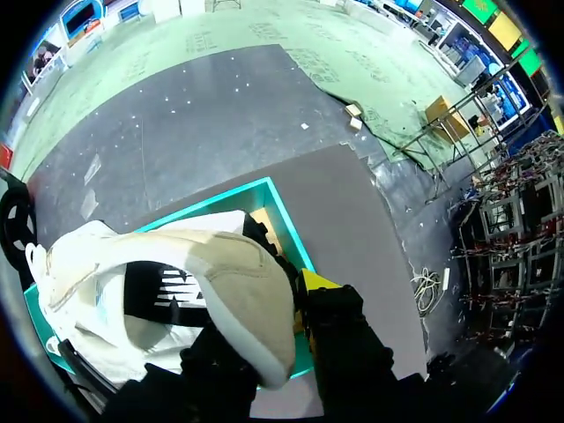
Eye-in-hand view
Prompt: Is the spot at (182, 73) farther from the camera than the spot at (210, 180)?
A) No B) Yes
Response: B)

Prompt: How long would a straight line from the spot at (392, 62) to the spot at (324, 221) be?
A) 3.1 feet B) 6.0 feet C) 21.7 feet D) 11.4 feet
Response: D)

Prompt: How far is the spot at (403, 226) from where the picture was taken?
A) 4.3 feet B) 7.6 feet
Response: A)

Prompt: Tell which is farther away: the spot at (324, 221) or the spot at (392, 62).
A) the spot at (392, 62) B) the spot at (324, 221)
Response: A)

